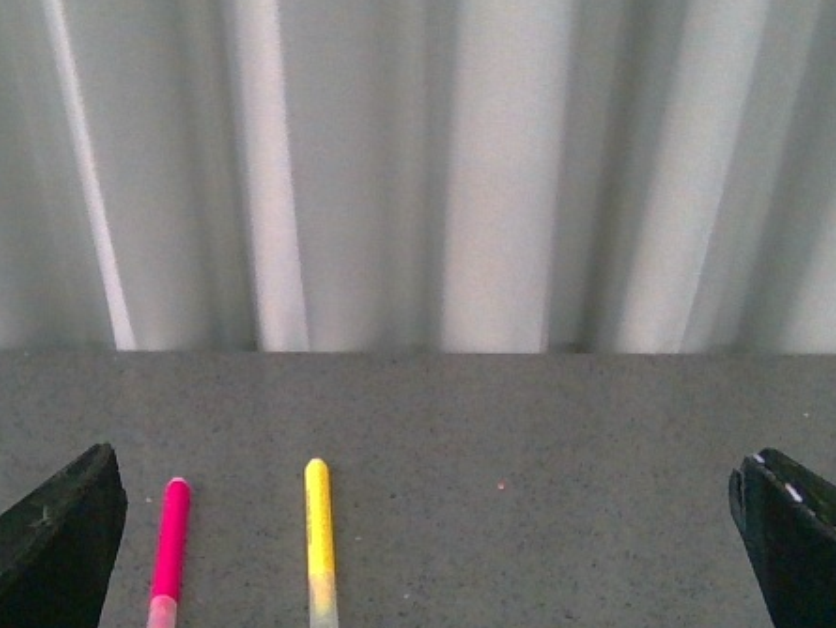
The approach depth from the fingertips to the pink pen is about 22.4 centimeters.
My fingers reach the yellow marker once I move 3.0 centimeters to the left, 28.3 centimeters down and 22.3 centimeters forward.
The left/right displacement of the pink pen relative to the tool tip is 12.1 centimeters to the left.
